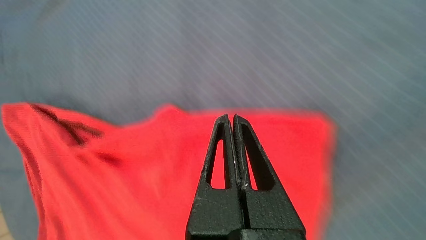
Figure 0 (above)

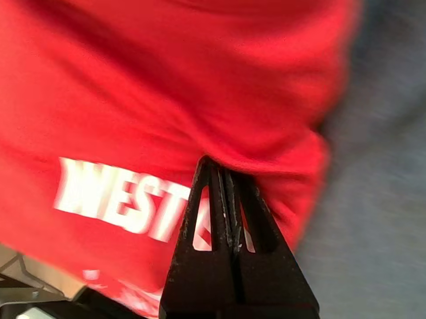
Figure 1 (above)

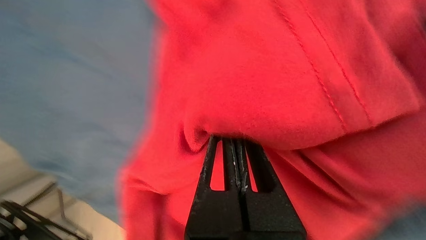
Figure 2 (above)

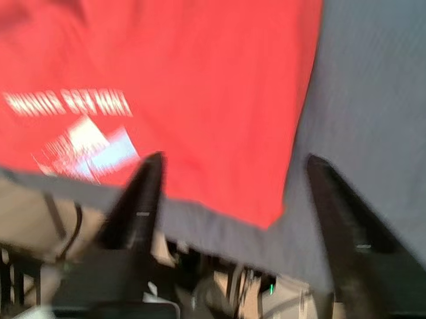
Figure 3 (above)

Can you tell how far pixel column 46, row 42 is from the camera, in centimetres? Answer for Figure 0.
The camera is 22.4 centimeters from pixel column 46, row 42.
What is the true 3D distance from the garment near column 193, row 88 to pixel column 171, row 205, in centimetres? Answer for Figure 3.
It's about 11.2 centimeters.
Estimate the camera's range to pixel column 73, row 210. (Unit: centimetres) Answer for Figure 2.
Its depth is about 145.0 centimeters.
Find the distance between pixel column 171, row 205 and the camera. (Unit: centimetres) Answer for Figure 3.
Its depth is about 24.1 centimeters.
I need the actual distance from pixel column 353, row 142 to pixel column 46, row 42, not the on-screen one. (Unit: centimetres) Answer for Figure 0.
It's about 29.4 centimeters.
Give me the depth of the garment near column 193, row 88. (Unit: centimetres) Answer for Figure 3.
I'd estimate 16.8 centimeters.
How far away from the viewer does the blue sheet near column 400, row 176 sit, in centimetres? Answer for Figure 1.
It's roughly 9.7 centimeters from the lens.
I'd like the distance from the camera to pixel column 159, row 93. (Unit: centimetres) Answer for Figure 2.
It's 14.7 centimeters away.
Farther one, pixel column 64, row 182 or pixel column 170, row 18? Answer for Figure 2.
Pixel column 64, row 182 is further away.
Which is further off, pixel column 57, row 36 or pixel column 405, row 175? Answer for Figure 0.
My answer is pixel column 57, row 36.
